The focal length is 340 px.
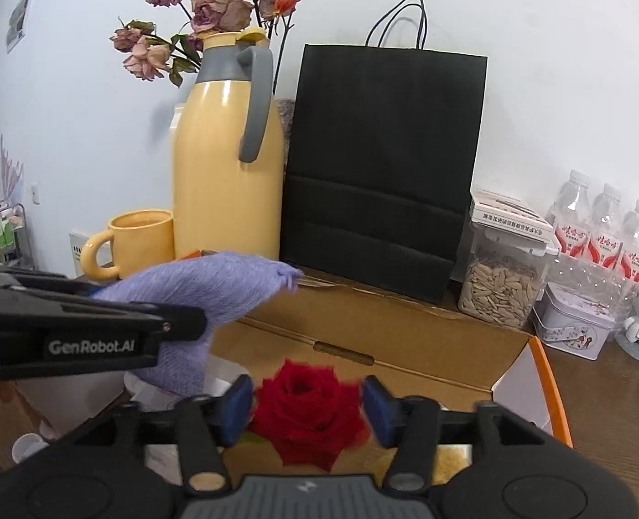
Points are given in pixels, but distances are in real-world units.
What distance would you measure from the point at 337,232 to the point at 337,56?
0.830 ft

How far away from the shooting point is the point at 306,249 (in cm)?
50.0

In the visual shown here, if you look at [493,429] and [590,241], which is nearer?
[493,429]

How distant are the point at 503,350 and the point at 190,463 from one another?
0.274m

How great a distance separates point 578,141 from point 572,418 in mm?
391

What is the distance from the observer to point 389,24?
0.442m

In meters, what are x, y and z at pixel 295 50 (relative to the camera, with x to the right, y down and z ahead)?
(-0.038, -0.371, 0.515)

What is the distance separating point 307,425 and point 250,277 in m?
0.097

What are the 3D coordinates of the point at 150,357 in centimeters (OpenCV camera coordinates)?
(-6.2, 3.5, 11.0)

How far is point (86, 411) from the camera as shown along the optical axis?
0.205m

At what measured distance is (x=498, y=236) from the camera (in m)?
0.356

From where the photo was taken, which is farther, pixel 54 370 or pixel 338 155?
pixel 338 155

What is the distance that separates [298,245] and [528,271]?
32.1 cm

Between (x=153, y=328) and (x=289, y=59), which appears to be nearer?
(x=153, y=328)

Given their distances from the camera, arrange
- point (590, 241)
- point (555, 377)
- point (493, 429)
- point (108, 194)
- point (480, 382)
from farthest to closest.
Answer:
point (108, 194) > point (590, 241) > point (555, 377) > point (480, 382) > point (493, 429)

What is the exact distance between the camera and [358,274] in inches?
18.63

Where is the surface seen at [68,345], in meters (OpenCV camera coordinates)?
(-0.076, 0.024, 0.080)

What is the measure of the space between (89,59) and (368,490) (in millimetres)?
1208

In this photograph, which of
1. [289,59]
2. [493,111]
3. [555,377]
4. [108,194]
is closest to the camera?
[555,377]

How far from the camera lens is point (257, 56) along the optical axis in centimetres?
28.6

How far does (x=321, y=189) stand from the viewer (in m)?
0.466

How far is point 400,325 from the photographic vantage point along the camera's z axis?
0.931 feet

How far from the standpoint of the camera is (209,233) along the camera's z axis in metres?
0.376
